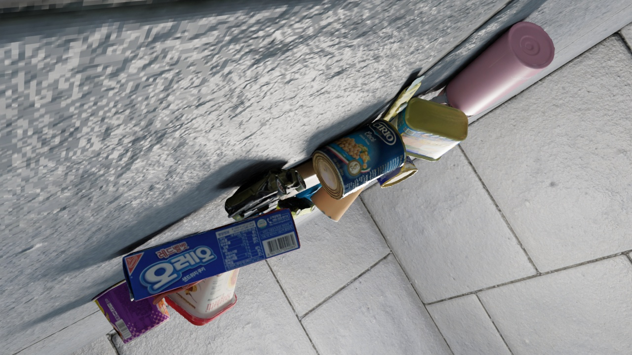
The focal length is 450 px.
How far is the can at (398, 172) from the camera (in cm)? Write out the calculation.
Edge pixels: (381, 187), (413, 162)
True size ≈ 8.5 cm
Apparent size = √((413 − 381)² + (187 − 162)²) = 41 px
Distance = focal length × true size / apparent size = 450 × 8.5 / 41 = 93.3 cm
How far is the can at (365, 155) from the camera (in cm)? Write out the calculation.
Edge pixels: (318, 179), (402, 138)
True size ≈ 12.9 cm
Apparent size = √((402 − 318)² + (179 − 138)²) = 93 px
Distance = focal length × true size / apparent size = 450 × 12.9 / 93 = 62.4 cm
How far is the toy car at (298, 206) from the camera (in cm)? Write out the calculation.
Edge pixels: (276, 209), (310, 200)
True size ≈ 7.2 cm
Apparent size = √((310 − 276)² + (209 − 200)²) = 35 px
Distance = focal length × true size / apparent size = 450 × 7.2 / 35 = 92.6 cm
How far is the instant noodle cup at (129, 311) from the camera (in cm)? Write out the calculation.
Edge pixels: (115, 284), (148, 331)
True size ≈ 10.2 cm
Apparent size = √((148 − 115)² + (331 − 284)²) = 57 px
Distance = focal length × true size / apparent size = 450 × 10.2 / 57 = 80.5 cm
